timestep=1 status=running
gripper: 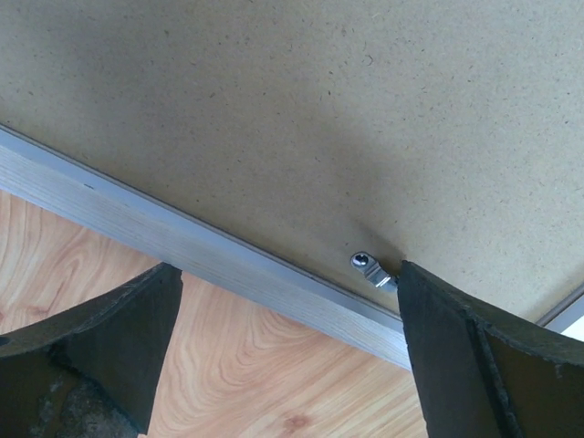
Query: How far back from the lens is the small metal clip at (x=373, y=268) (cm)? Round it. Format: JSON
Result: {"answer_cm": 15}
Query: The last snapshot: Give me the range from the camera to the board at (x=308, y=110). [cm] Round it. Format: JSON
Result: {"answer_cm": 12}
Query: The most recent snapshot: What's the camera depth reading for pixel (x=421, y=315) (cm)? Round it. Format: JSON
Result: {"answer_cm": 12}
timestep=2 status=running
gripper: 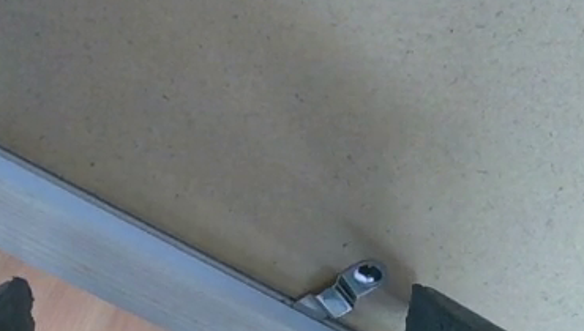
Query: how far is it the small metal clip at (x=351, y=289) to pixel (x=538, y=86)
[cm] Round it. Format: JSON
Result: {"answer_cm": 6}
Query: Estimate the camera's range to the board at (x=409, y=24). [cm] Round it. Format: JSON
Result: {"answer_cm": 13}
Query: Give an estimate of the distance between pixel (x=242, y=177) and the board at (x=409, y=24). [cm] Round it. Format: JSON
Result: {"answer_cm": 4}
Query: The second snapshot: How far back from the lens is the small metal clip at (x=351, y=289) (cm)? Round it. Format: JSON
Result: {"answer_cm": 15}
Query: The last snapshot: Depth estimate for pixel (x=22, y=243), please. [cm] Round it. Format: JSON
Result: {"answer_cm": 13}
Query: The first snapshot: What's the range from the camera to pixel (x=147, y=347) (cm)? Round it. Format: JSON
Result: {"answer_cm": 11}
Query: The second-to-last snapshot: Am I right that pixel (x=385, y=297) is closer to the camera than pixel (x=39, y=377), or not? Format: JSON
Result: {"answer": false}
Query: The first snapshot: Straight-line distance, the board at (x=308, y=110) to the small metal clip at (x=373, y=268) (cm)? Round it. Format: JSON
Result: {"answer_cm": 6}
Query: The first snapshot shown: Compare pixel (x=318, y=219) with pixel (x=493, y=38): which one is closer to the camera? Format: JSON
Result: {"answer": "pixel (x=493, y=38)"}
